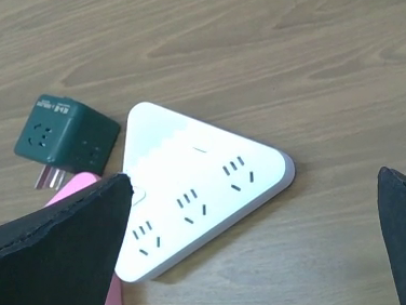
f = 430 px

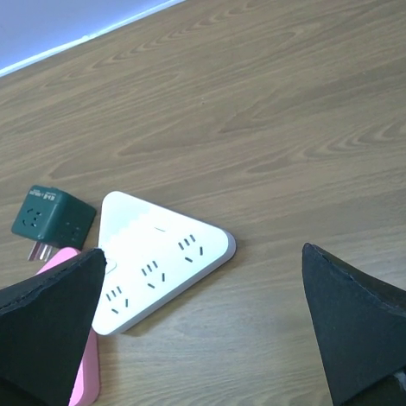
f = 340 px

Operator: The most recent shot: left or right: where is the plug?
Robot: left
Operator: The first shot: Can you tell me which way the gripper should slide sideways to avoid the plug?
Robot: right
